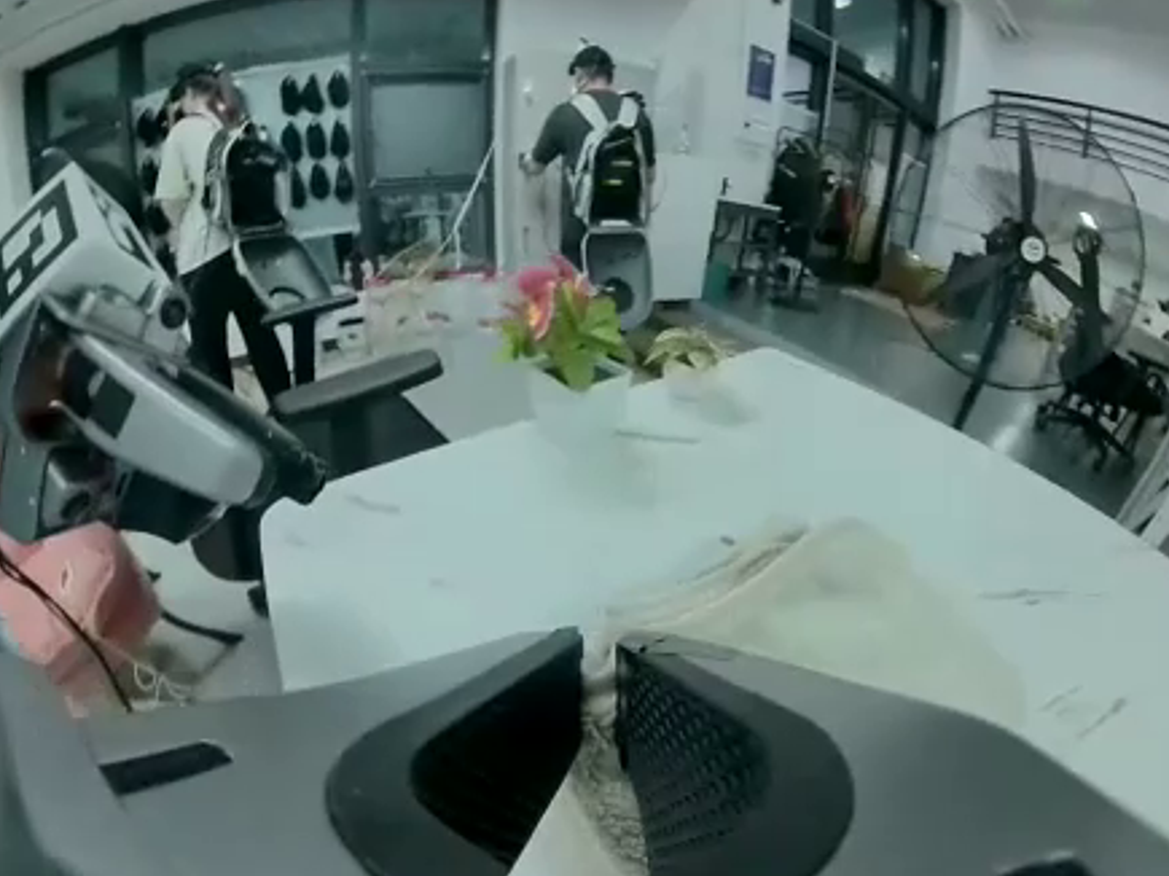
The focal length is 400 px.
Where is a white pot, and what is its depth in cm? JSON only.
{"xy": [579, 420], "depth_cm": 32.4}
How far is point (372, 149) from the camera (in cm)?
221.7
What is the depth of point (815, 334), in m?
2.505
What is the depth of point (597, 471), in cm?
32.8
